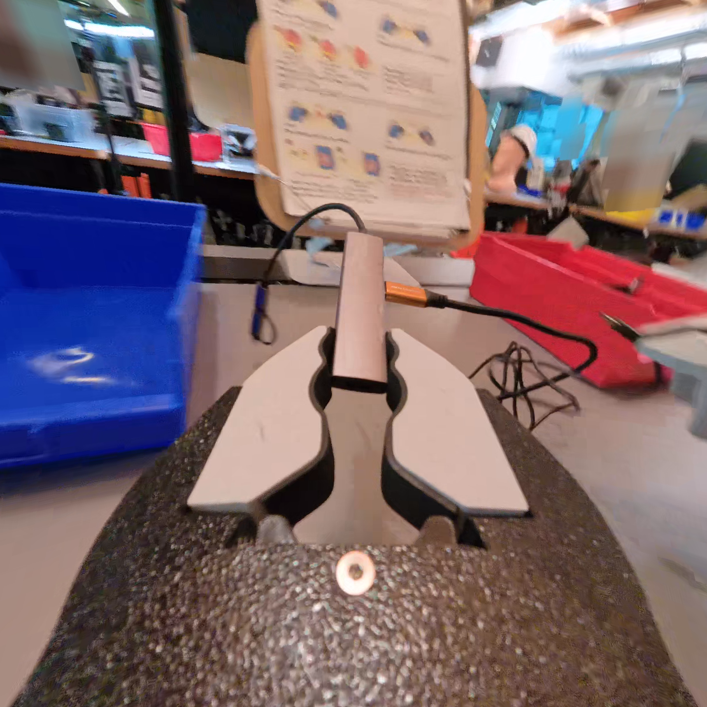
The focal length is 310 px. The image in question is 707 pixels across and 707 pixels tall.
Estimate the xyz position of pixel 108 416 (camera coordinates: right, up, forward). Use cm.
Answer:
(-12.9, -3.4, 16.7)

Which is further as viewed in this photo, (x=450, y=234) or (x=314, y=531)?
(x=450, y=234)

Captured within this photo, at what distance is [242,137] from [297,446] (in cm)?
199.1

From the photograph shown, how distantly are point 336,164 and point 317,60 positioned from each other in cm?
11.7

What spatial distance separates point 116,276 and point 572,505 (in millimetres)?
469

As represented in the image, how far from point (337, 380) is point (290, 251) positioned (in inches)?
21.15

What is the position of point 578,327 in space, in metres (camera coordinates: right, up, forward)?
(0.271, 0.031, 0.375)

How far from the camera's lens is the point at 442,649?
41 mm

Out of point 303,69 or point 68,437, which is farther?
point 303,69

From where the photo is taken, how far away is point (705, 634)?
165 mm

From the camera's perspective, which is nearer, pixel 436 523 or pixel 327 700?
pixel 327 700

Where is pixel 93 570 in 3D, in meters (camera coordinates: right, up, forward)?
(-0.044, -0.036, 0.053)

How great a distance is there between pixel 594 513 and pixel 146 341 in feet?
1.16

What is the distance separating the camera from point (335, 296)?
46.7 centimetres

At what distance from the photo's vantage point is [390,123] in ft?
1.39

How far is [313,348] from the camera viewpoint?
0.11 m

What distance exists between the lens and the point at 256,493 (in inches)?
2.53

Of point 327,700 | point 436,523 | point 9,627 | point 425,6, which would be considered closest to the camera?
point 327,700

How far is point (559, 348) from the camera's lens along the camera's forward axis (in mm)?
403

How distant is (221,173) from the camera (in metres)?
1.38

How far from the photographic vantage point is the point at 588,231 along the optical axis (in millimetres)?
3043

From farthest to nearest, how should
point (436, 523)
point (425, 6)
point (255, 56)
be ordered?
point (425, 6) → point (255, 56) → point (436, 523)

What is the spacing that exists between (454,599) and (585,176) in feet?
13.99
